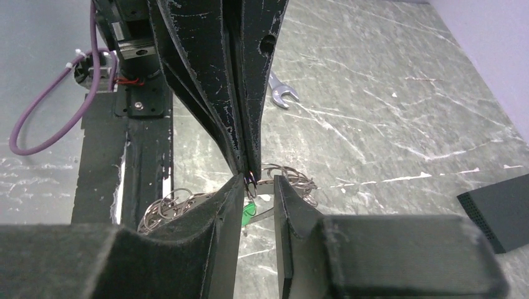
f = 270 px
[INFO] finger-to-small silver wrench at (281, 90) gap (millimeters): 371
